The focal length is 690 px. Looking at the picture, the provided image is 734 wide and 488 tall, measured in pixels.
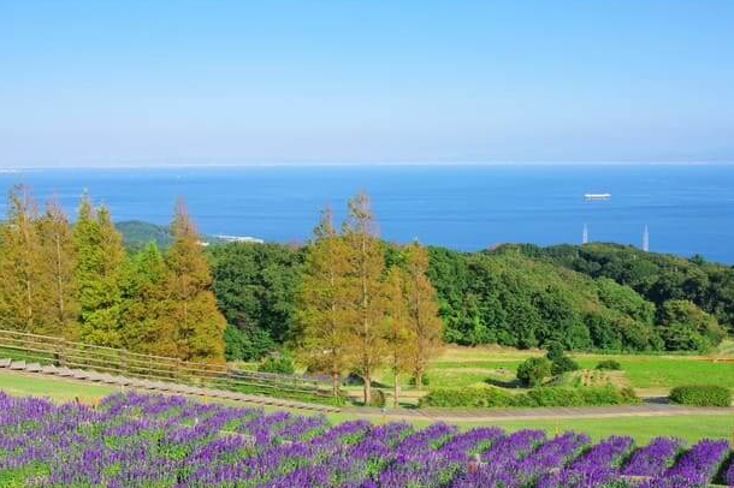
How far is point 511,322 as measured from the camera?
5712 centimetres

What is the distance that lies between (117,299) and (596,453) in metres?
23.8

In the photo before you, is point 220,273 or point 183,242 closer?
point 183,242

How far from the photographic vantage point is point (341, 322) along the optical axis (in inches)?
1108

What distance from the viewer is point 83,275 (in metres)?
30.8

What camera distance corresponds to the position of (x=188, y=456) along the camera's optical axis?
359 inches

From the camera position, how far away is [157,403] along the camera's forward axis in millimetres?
14993

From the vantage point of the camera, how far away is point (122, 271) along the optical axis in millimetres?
31553

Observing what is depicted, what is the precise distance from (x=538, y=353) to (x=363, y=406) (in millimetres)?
32846

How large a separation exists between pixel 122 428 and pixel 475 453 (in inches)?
225

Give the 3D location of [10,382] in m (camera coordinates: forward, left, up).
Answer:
(17.68, 9.17, -3.57)

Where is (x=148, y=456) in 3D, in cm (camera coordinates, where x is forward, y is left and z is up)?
(897, 284, -276)

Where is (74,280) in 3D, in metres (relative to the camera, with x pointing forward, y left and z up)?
(30.38, 12.95, -1.62)

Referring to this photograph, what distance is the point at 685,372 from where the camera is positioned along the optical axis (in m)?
39.1

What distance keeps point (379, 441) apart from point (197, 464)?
3.88 m

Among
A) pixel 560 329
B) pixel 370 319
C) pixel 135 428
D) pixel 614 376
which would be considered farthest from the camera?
pixel 560 329

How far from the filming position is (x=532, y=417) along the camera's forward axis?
20502 mm

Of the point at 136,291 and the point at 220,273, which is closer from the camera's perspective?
the point at 136,291

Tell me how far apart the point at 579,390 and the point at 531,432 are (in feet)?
35.6

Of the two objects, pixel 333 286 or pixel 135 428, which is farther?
pixel 333 286

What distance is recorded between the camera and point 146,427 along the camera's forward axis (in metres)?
11.1

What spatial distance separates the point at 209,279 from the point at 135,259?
15.7m

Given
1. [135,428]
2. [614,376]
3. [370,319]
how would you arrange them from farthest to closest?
[614,376], [370,319], [135,428]
